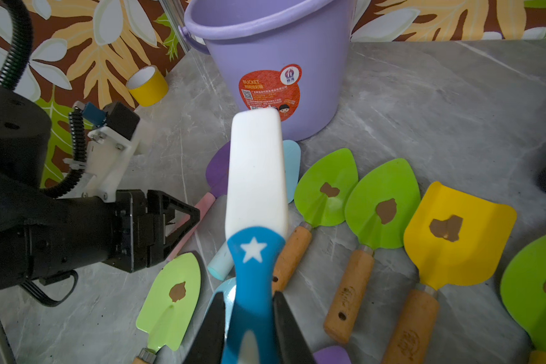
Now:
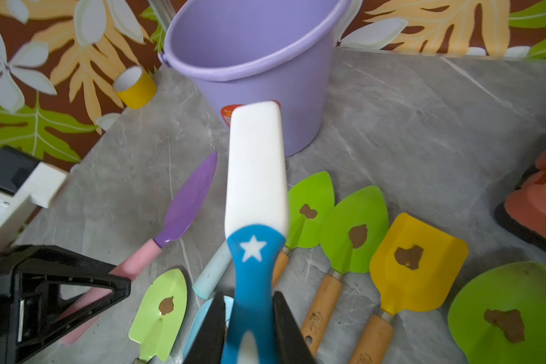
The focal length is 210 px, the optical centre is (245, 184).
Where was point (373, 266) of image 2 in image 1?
[407, 240]
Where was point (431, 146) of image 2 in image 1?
[456, 121]
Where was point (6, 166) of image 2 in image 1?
moved
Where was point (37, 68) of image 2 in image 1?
[55, 63]
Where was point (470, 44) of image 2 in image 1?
[485, 29]
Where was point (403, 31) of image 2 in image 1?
[415, 21]
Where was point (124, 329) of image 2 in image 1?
[130, 319]
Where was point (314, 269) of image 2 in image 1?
[340, 247]
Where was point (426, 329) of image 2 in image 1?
[476, 305]
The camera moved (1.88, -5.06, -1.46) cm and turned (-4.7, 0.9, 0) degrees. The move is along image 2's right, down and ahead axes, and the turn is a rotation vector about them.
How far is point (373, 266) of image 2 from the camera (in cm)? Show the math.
Same point in image 1: (407, 240)
Lens distortion: small, but non-square pixels can throw off triangulation
Depth by eye ≈ 23.4 cm
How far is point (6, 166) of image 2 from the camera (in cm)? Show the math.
Same point in image 1: it moved, so can't triangulate
Depth by eye ≈ 15.6 cm
